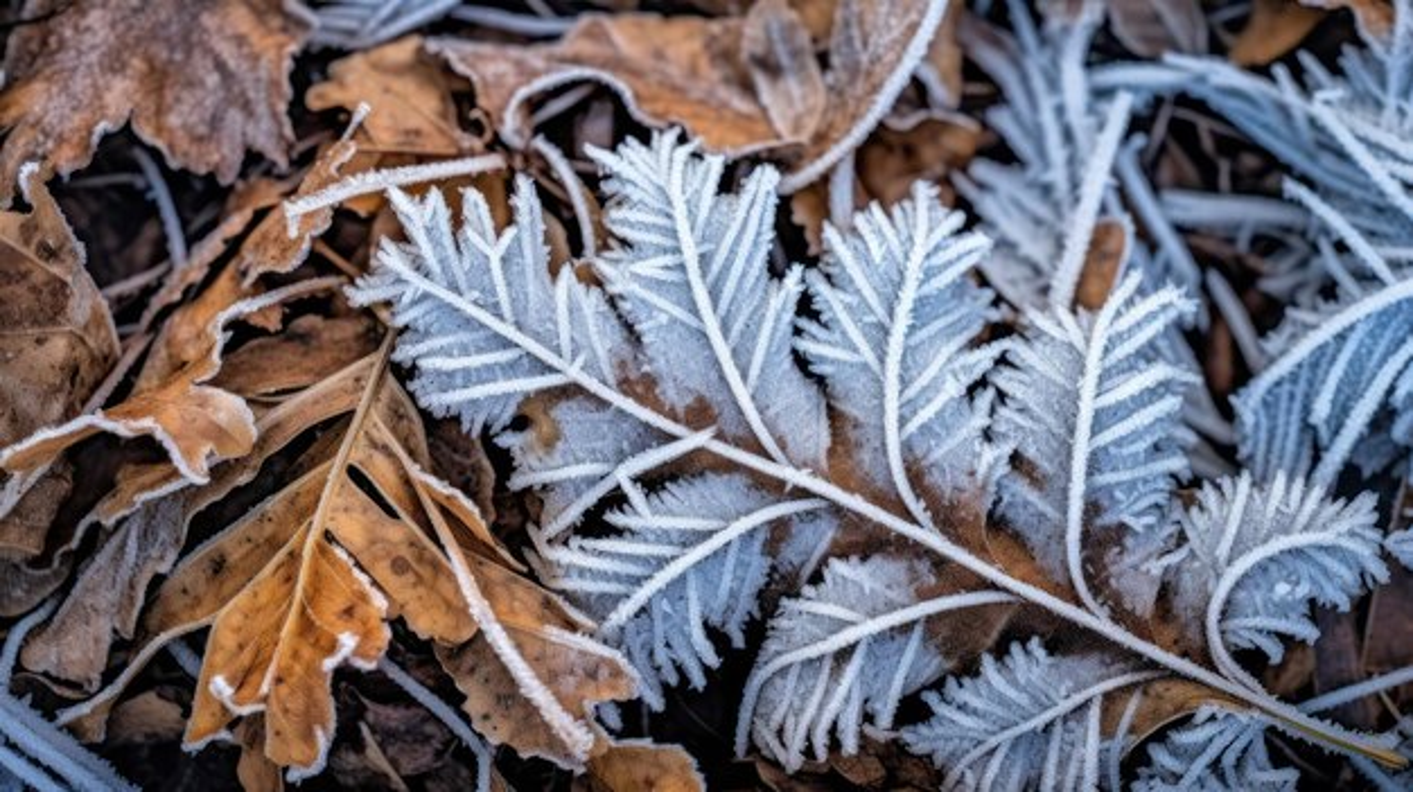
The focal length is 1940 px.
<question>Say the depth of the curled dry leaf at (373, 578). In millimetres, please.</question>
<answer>276mm.</answer>
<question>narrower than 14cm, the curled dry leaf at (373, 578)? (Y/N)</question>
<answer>Y.</answer>
